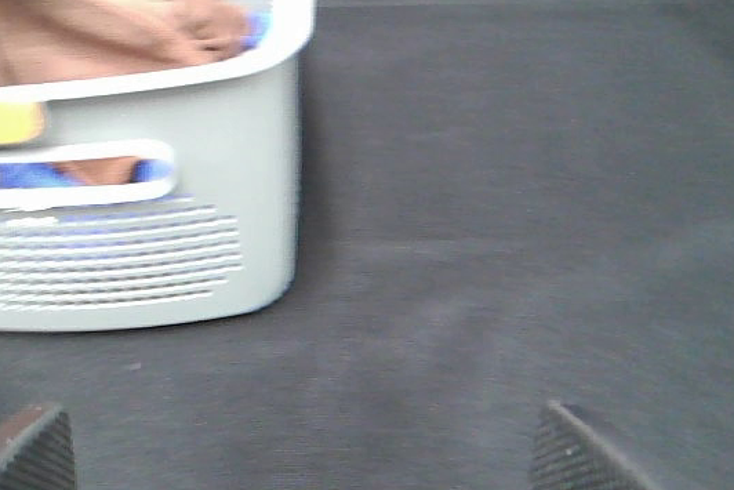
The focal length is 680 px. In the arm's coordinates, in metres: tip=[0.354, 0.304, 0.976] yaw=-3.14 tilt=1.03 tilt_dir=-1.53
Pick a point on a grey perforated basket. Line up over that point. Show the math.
Grey perforated basket: at (101, 247)
Spot straight below the gripper: below the picture
Error right in the picture: about -0.115 m
Error up in the picture: about 0.192 m
Picture right, in the arm's axes = (cos(yaw), sin(yaw)) = (cos(-3.14), sin(-3.14)) = (-1.000, -0.002)
Picture up, in the arm's axes = (-sin(yaw), cos(yaw)) = (0.002, -1.000)
Move = error right * picture right + error up * picture up = -0.115 * (-1.000, -0.002) + 0.192 * (0.002, -1.000) = (0.115, -0.192) m
Target = tip + move = (0.354, 0.304) + (0.115, -0.192) = (0.469, 0.112) m
Distance to move = sqrt(0.115^2 + (-0.192)^2) = 0.224 m
Lined up before the move (within 0.02 m)? 0.224 >= 0.02, so no
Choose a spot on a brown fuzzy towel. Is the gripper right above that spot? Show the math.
Brown fuzzy towel: at (101, 35)
Spot straight below the gripper: below the picture
Error right in the picture: about -0.133 m
Error up in the picture: about 0.340 m
Picture right, in the arm's axes = (cos(yaw), sin(yaw)) = (cos(-3.14), sin(-3.14)) = (-1.000, -0.002)
Picture up, in the arm's axes = (-sin(yaw), cos(yaw)) = (0.002, -1.000)
Move = error right * picture right + error up * picture up = -0.133 * (-1.000, -0.002) + 0.340 * (0.002, -1.000) = (0.134, -0.340) m
Target = tip + move = (0.354, 0.304) + (0.134, -0.340) = (0.488, -0.036) m
Distance to move = sqrt(0.134^2 + (-0.340)^2) = 0.365 m
Lined up (within 0.02 m)? 0.365 >= 0.02, so no
